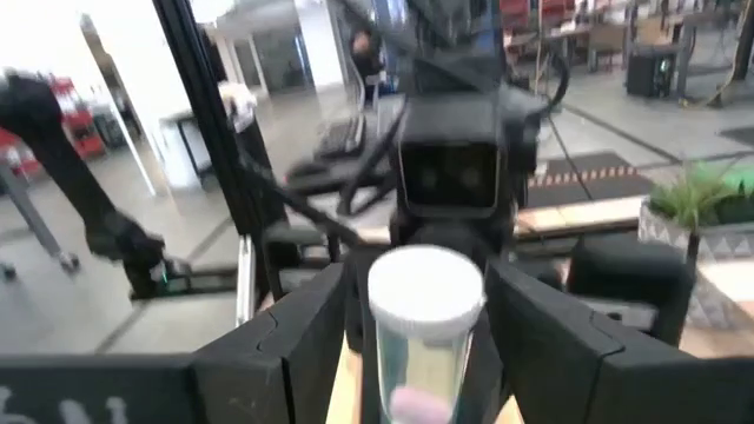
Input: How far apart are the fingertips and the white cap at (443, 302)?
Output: My estimate: 24 mm.
